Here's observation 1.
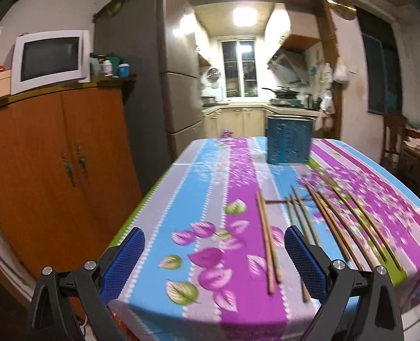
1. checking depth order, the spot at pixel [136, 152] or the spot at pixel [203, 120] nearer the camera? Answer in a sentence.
It's the spot at pixel [136, 152].
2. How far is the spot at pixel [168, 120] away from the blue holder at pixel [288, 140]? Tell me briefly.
Approximately 26.9 inches.
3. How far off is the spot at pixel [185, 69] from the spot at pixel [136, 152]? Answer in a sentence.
It's about 25.0 inches.
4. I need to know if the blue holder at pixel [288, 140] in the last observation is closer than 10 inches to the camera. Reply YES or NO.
NO
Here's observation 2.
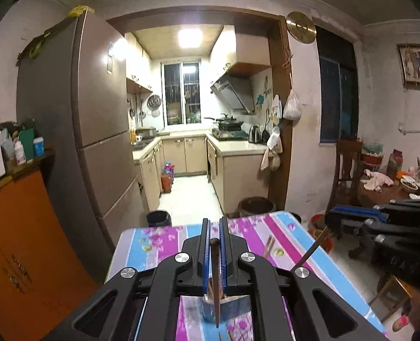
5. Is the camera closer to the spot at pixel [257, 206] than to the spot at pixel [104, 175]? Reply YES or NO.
NO
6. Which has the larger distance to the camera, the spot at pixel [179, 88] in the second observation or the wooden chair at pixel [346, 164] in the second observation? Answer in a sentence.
The spot at pixel [179, 88] in the second observation is deeper.
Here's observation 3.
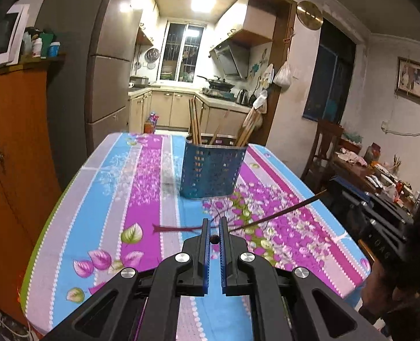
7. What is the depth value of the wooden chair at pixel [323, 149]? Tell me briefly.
Looks like 72.9 inches.
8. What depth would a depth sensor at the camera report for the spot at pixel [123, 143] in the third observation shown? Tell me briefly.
About 25.5 inches from the camera.
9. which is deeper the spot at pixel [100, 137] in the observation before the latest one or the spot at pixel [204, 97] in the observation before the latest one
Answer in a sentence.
It's the spot at pixel [204, 97] in the observation before the latest one.
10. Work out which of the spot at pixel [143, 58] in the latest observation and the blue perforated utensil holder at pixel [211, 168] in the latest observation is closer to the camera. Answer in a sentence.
The blue perforated utensil holder at pixel [211, 168] in the latest observation is the nearer one.
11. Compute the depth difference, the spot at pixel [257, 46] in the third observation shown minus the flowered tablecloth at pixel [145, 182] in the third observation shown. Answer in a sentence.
Depth difference is 54.5 inches.
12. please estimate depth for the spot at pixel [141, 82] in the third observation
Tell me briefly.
Depth: 101.5 inches.
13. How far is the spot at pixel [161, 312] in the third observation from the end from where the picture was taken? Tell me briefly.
Roughly 6.0 inches.
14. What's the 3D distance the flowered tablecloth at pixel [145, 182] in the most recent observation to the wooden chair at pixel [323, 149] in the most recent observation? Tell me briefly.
approx 83.6 inches
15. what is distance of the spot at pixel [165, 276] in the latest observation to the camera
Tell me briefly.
Close to 2.6 inches.
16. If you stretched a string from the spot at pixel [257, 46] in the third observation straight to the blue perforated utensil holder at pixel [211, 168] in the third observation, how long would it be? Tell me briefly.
~88.1 inches
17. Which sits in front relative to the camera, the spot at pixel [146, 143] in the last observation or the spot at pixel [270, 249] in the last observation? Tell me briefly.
Closer: the spot at pixel [270, 249] in the last observation
